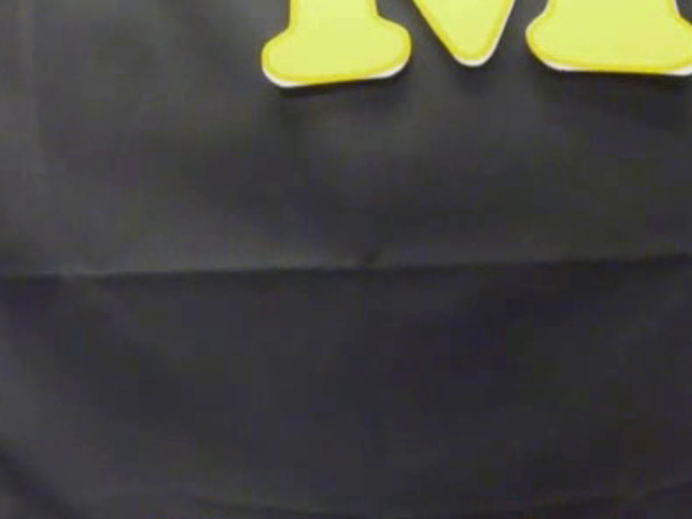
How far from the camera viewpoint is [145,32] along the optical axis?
0.327 m

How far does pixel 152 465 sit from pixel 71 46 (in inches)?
15.14

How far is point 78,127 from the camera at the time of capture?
356 mm

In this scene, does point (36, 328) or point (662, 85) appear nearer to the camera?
point (662, 85)

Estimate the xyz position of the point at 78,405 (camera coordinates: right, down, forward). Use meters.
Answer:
(-0.231, 0.136, 0.431)

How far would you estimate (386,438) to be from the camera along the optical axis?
15.00 inches

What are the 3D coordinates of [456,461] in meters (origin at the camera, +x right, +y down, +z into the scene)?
(0.079, 0.166, 0.377)

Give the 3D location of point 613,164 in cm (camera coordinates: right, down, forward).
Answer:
(15.7, -6.9, 30.7)

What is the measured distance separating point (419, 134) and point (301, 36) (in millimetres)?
97

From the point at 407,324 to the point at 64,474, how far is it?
0.383 meters

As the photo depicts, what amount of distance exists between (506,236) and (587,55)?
0.447 ft

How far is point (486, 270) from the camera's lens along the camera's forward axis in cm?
33.8

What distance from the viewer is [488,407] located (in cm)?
36.3

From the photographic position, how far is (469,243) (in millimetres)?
335

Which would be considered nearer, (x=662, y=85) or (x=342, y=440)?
(x=662, y=85)

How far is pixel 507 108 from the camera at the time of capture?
30.8 centimetres

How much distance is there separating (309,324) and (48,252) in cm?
21.2

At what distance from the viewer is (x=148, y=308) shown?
386 mm

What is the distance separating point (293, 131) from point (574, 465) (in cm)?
32.8

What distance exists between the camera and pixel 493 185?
323 mm
